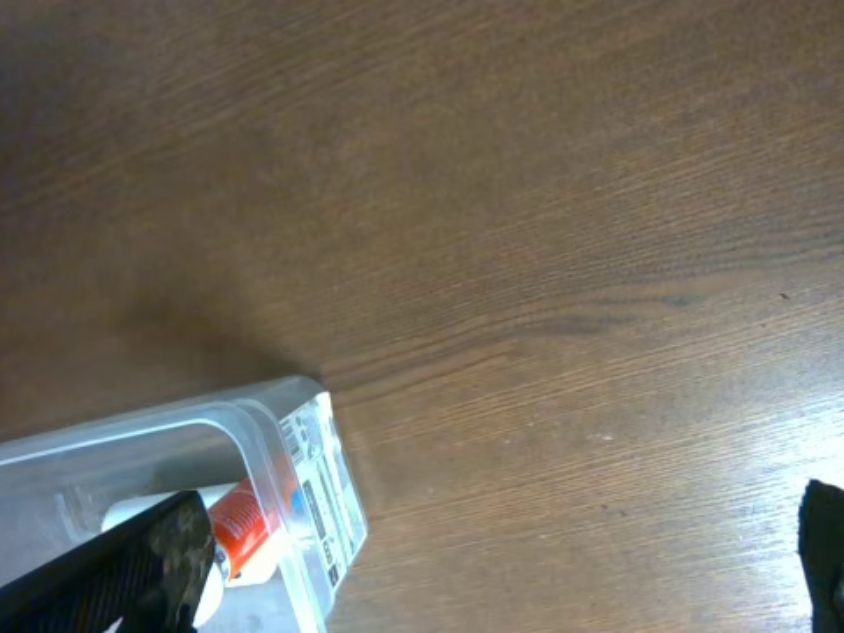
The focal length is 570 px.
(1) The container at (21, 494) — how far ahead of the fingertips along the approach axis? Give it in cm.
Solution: 22.1 centimeters.
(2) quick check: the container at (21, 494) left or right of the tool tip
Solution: Left.
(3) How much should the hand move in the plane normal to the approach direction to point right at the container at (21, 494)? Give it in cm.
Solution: 31.2 centimeters left, then 19.7 centimeters down.
